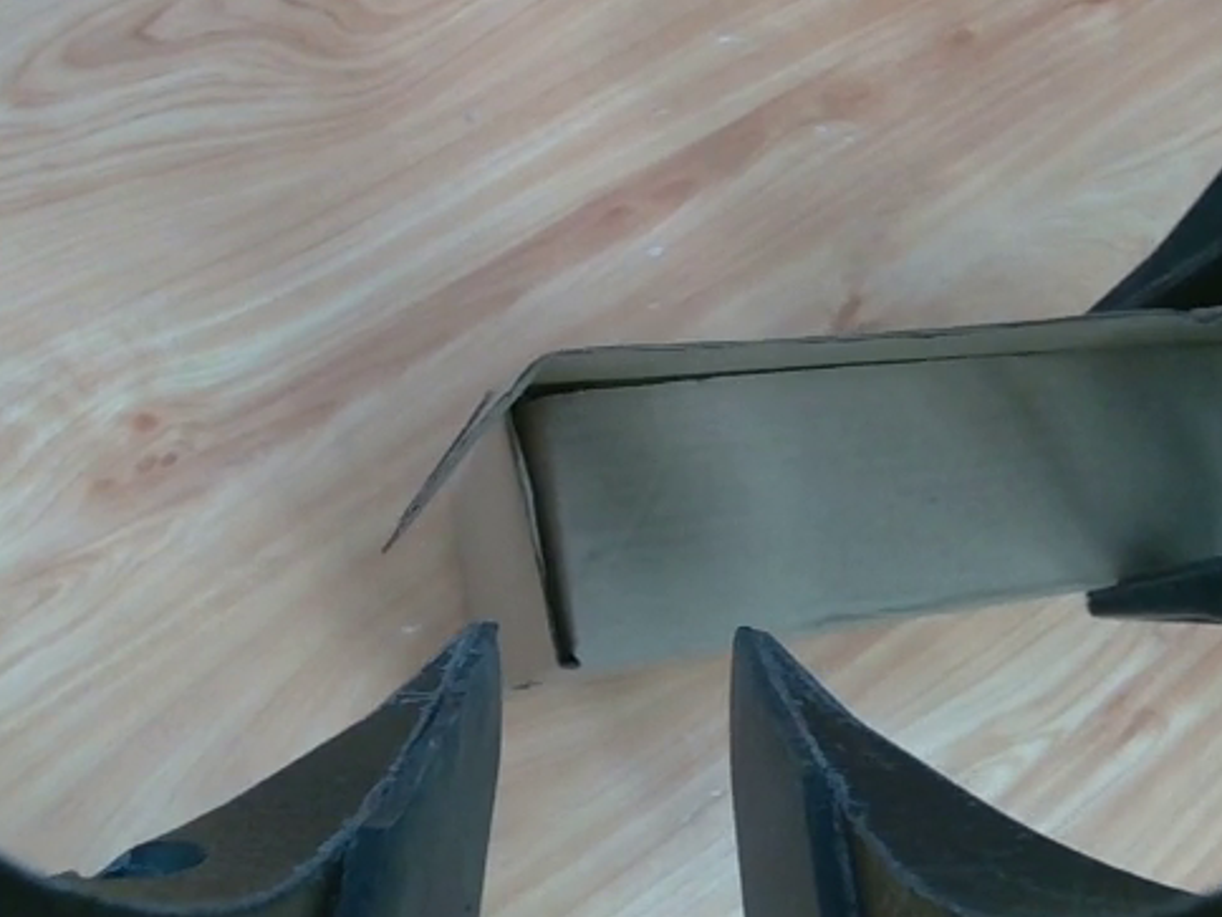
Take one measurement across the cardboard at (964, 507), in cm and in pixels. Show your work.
True span ≈ 5.2 cm
Endpoints: (940, 332), (978, 605)
Span in pixels = √((978 - 940)² + (605 - 332)²) = 276 px
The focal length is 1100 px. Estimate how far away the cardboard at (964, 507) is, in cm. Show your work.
Depth = focal length · true span / span in pixels = 1100 · 5.2 / 276 = 20.7 cm
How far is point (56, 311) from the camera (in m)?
0.275
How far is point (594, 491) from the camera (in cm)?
18.8
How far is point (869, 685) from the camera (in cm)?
30.1
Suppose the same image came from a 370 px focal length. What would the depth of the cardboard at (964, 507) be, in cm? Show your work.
Depth = focal length · true span / span in pixels = 370 · 5.2 / 276 = 7.0 cm
